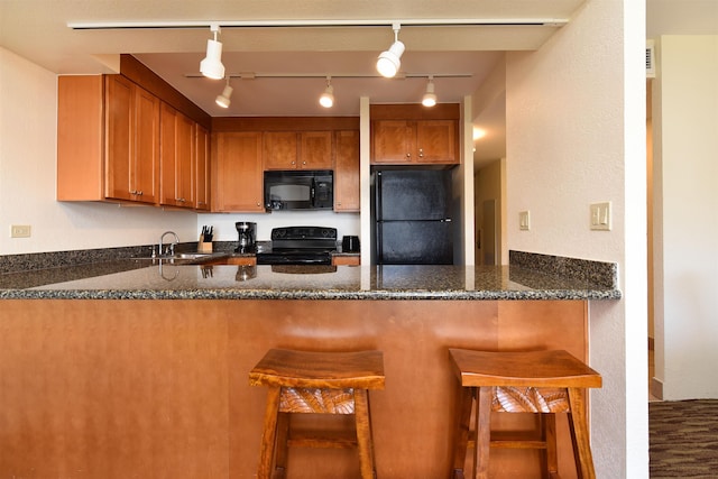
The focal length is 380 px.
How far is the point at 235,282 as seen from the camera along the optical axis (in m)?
1.36

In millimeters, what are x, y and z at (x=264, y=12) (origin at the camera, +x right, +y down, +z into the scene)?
(-385, -920, 1525)

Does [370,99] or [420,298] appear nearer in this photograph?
[420,298]

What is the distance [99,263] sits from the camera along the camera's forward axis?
8.11ft

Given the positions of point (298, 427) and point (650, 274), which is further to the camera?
point (650, 274)

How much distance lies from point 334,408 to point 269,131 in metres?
3.25

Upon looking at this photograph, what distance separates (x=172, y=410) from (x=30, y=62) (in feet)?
6.59

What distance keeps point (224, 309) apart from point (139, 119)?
6.15 ft

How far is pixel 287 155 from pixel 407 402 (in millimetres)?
2942

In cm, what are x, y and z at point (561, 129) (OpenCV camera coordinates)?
(86, -47, 159)

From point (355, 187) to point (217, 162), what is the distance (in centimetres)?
144

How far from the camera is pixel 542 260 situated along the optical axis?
1759 millimetres

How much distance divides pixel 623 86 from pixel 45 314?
2.22 m

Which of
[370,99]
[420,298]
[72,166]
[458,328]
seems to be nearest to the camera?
[420,298]

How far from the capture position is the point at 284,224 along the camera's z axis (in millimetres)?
4188

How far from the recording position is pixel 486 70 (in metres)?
2.73

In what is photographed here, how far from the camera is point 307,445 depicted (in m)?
1.26

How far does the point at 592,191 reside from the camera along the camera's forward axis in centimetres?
137

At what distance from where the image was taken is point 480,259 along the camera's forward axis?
23.7ft

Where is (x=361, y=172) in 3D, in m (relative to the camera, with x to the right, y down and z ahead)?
(0.02, -0.59, 3.29)

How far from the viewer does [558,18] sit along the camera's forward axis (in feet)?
5.12

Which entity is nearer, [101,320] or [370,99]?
[101,320]

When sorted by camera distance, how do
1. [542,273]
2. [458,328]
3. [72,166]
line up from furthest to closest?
[72,166], [542,273], [458,328]
